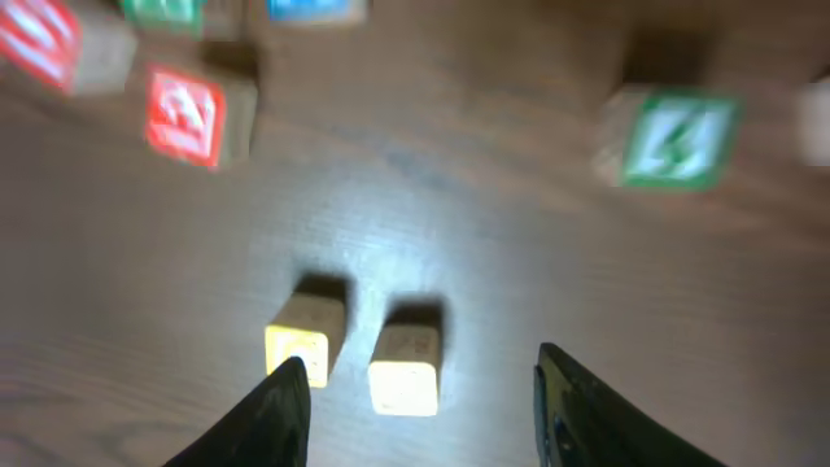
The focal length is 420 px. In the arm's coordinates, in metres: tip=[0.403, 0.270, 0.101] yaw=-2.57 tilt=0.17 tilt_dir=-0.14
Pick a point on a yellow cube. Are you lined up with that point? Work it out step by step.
Yellow cube: pixel (405, 378)
Going straight down, the gripper lands at: (441, 233)
Gap right in the picture ~ -0.013 m
Gap up in the picture ~ -0.061 m
Picture right, in the arm's axes = (cos(yaw), sin(yaw)) = (cos(-2.57), sin(-2.57)) = (-0.841, -0.541)
Picture up, in the arm's axes = (-sin(yaw), cos(yaw)) = (0.541, -0.841)
Move = gap right * picture right + gap up * picture up = -0.013 * (-0.841, -0.541) + (-0.061) * (0.541, -0.841) = (-0.022, 0.058) m
Goal = tip + move = (0.403, 0.270) + (-0.022, 0.058) = (0.381, 0.328) m
Length of the move = sqrt((-0.022)**2 + 0.058**2) = 0.062 m
Lined up (within 0.02 m)? 0.062 >= 0.02, so no
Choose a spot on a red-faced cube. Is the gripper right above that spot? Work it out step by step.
Red-faced cube: pixel (200, 104)
Going straight down, the gripper lands at: (441, 233)
Gap right in the picture ~ -0.089 m
Gap up in the picture ~ 0.059 m
Picture right, in the arm's axes = (cos(yaw), sin(yaw)) = (cos(-2.57), sin(-2.57)) = (-0.841, -0.541)
Picture up, in the arm's axes = (-sin(yaw), cos(yaw)) = (0.541, -0.841)
Move = gap right * picture right + gap up * picture up = -0.089 * (-0.841, -0.541) + 0.059 * (0.541, -0.841) = (0.107, -0.001) m
Goal = tip + move = (0.403, 0.270) + (0.107, -0.001) = (0.510, 0.269) m
Length of the move = sqrt(0.107**2 + (-0.001)**2) = 0.107 m
Lined up (within 0.02 m)? 0.107 >= 0.02, so no
